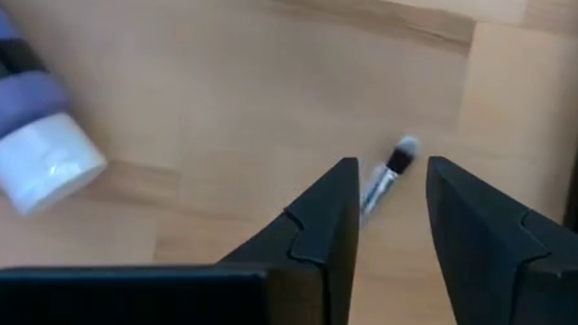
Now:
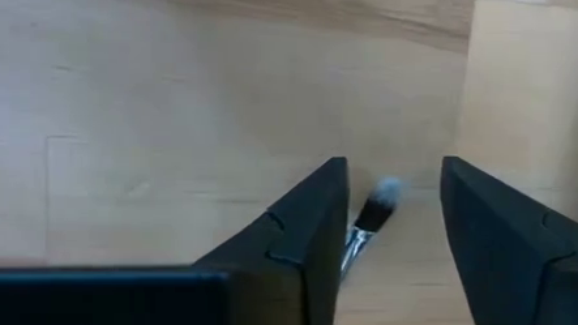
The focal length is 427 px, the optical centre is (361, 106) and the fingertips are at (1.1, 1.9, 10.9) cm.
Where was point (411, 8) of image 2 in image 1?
[431, 24]
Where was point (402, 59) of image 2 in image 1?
[423, 57]
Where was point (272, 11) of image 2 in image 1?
[341, 19]
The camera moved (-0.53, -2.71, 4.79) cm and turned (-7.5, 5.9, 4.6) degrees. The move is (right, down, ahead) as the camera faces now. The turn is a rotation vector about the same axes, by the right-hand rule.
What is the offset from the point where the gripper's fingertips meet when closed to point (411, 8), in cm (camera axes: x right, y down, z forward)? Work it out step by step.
Match in image 1: (431, 24)
Lens distortion: small
With the camera's turn undone = (431, 24) rotated by (7.5, -5.9, -4.6) degrees = (379, -38)
Shift in y = -38 - 8 = -46 px
Pixels from centre = -38 - 106 = -144 px
Depth = (focal length * move down - pixels from centre * move ahead) / shift = (427 * (-2.71) - (-144) * 4.79) / (-46) = (-1157.17 - (-689.76)) / (-46) = -467.41 / (-46) = 10.2 cm
Right of the camera = (x - centre x) * depth / focal length = (411 - 361) * 10.2 / 427 = 1.2 cm
Down from the camera = (y - centre y) * depth / focal length = (8 - 106) * 10.2 / 427 = -2.3 cm
From the fingertips = (right, down, depth) - fingertips = (1.2, -2.3, 10.2) - (1.1, 1.9, 10.9) = (0.1, -4.2, -0.7) cm
If I closed now, would that point be between the fingertips? no
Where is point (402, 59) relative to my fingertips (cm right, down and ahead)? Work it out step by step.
Match in image 1: (423, 57)
Lens distortion: small
With the camera's turn undone = (423, 57) rotated by (7.5, -5.9, -4.6) degrees = (373, -3)
Shift in y = -3 - 59 = -62 px
Pixels from centre = -3 - 106 = -109 px
Depth = (focal length * move down - pixels from centre * move ahead) / shift = (427 * (-2.71) - (-109) * 4.79) / (-62) = (-1157.17 - (-522.11)) / (-62) = -635.06 / (-62) = 10.2 cm
Right of the camera = (x - centre x) * depth / focal length = (402 - 361) * 10.2 / 427 = 1.0 cm
Down from the camera = (y - centre y) * depth / focal length = (59 - 106) * 10.2 / 427 = -1.1 cm
From the fingertips = (right, down, depth) - fingertips = (1.0, -1.1, 10.2) - (1.1, 1.9, 10.9) = (-0.1, -3.0, -0.7) cm
If I closed now, would that point be between the fingertips? no
